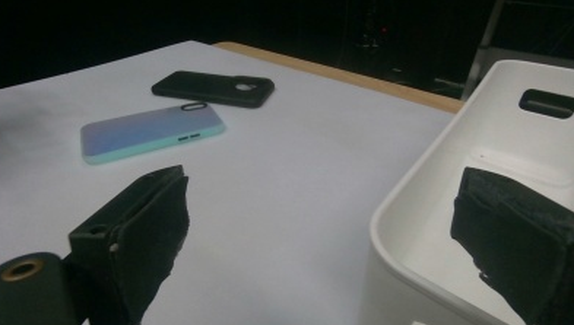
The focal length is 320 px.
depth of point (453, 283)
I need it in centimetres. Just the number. 20.5
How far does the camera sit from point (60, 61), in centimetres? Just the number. 96.8
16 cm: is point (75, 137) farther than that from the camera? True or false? true
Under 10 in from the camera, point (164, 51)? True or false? false
